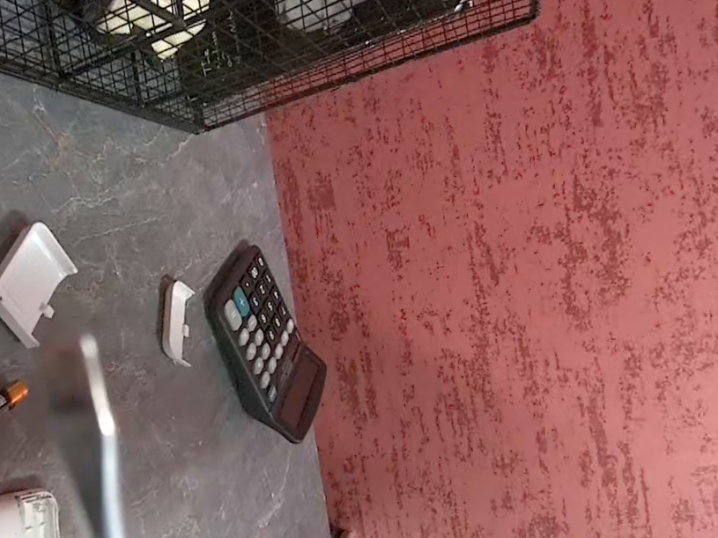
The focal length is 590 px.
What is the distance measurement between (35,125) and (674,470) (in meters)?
0.652

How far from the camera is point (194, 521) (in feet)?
1.306

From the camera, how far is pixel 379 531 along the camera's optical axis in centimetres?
73.8

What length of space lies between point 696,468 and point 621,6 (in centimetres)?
40.9

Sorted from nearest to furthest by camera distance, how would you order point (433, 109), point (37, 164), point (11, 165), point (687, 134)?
1. point (11, 165)
2. point (37, 164)
3. point (687, 134)
4. point (433, 109)

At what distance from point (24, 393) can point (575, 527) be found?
61.7 cm

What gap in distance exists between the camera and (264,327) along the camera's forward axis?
1.725ft

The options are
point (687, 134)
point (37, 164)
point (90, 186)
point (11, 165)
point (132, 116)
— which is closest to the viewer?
point (11, 165)

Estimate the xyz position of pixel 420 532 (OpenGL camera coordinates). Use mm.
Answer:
(72, -296, -728)

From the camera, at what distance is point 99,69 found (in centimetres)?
37.7

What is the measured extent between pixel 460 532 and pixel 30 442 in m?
0.571

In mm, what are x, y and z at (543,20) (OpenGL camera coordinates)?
(158, 212, -678)

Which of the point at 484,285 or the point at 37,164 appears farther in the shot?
the point at 484,285

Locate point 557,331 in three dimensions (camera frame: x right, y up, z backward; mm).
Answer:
(190, -66, -688)

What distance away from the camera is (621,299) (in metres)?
0.675

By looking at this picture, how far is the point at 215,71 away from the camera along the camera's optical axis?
480 mm

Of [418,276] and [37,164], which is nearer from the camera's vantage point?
[37,164]

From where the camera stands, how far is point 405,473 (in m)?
0.728

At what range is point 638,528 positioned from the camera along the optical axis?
0.681 meters

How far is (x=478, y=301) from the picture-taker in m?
0.702

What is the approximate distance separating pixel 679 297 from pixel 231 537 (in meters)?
0.469

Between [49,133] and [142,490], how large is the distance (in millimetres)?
212

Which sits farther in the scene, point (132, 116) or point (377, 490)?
point (377, 490)
